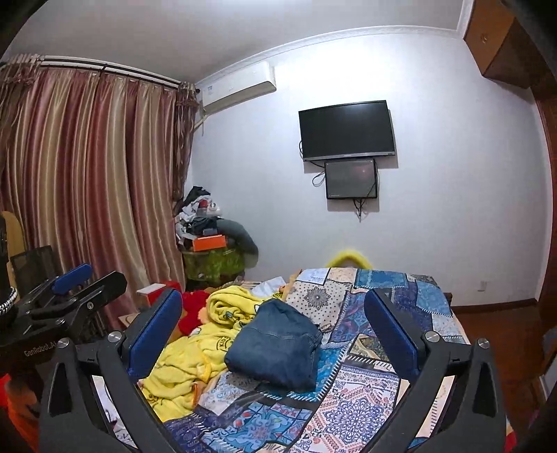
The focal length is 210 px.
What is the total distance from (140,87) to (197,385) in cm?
242.4

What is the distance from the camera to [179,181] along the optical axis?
2.134 m

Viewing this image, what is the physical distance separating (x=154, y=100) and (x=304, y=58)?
156.7cm

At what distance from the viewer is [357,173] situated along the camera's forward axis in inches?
57.17

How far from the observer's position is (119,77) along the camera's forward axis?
4.202ft

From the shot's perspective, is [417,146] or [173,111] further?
[173,111]

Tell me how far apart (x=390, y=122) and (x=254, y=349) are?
1.633m

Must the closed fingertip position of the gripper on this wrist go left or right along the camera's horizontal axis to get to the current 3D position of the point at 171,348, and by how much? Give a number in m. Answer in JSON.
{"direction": "left", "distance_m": 0.344}

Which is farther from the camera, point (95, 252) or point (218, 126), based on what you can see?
point (218, 126)

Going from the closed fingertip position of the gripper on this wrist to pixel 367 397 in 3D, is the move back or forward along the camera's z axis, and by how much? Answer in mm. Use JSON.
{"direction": "forward", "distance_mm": 207}

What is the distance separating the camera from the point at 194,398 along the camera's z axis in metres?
0.423

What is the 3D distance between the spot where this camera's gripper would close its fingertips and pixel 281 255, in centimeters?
182.9

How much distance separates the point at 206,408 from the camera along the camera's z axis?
15.08 inches

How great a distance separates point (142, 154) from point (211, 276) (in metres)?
1.295

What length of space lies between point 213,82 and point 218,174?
1.052 m

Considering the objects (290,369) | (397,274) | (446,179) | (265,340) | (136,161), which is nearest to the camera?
(290,369)

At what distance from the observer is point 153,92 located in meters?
1.671

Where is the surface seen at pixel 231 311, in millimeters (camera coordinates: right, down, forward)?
(-143, 290, 722)

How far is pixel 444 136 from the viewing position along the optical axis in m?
1.117

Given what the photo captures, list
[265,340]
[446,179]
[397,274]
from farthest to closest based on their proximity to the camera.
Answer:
[446,179] > [397,274] > [265,340]

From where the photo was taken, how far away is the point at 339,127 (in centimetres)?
145.8

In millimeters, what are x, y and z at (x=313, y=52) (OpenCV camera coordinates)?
(392, -1640, 1456)

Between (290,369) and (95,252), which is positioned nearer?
(290,369)

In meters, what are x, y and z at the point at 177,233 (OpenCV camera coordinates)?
(-0.901, 0.028, 1.934)

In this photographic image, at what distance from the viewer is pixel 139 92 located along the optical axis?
152.0 centimetres

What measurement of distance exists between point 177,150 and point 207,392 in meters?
2.220

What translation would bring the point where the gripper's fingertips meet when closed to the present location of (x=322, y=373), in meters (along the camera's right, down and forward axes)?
(0.129, 0.323, 0.316)
